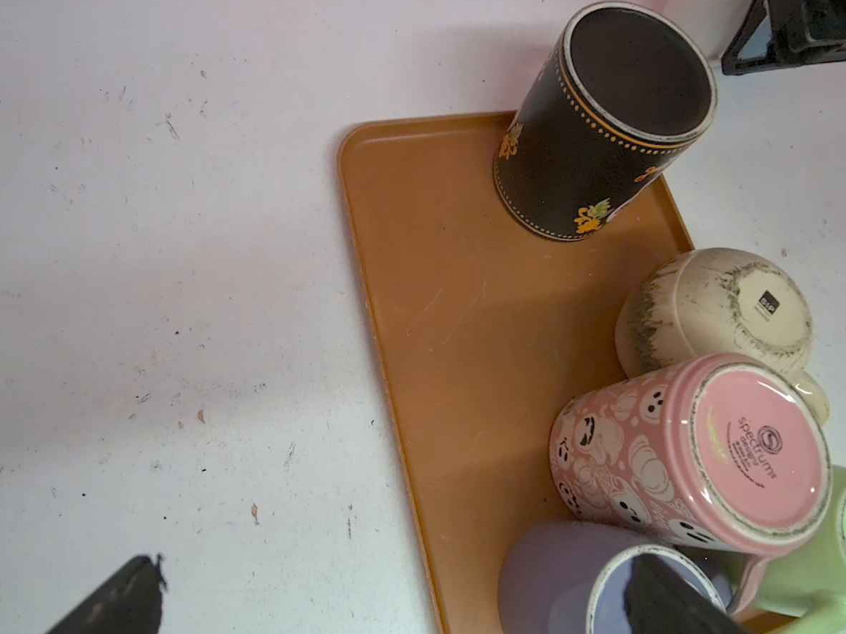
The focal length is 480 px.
**Suppose the arm on whichever side of the frame is closer handles the white mug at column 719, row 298. Is that the right-side arm?**
yes

**If the gripper moved a little to the left in this view, would it get closer to the white mug?**
no

